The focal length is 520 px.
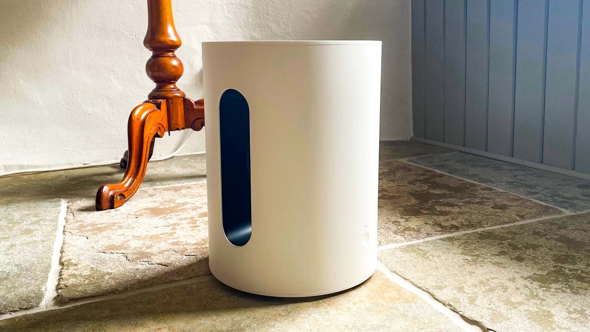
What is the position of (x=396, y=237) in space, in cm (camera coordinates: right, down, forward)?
(21, 15, 110)

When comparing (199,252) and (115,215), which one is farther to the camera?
(115,215)

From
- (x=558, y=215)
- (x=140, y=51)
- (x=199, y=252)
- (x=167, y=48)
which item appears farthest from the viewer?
(x=140, y=51)

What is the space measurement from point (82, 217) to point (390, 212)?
29.9 inches

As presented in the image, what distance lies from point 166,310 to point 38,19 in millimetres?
1431

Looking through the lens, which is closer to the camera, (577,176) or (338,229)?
(338,229)

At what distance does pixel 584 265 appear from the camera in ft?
3.03

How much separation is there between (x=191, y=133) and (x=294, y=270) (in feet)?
4.50

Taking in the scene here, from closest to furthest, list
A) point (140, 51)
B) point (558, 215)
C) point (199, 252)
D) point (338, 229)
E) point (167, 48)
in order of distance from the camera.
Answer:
point (338, 229), point (199, 252), point (558, 215), point (167, 48), point (140, 51)

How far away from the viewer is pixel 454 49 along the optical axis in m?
2.08

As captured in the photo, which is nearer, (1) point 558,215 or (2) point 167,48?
(1) point 558,215

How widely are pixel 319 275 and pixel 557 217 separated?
2.29 ft

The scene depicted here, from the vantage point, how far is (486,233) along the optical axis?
3.64 ft

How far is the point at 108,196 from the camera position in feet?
4.42

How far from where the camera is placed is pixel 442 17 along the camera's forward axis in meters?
2.12

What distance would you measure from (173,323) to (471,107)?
62.7 inches

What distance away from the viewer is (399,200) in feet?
4.54

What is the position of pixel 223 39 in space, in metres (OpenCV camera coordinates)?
(-0.28, -0.51, 2.08)

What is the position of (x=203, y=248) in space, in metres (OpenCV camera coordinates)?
(-0.19, 0.17, 1.06)

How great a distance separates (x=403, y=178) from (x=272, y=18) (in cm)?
94

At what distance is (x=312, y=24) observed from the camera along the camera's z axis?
2230 millimetres

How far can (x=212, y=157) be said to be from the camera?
2.81 feet

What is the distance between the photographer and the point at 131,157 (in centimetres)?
144
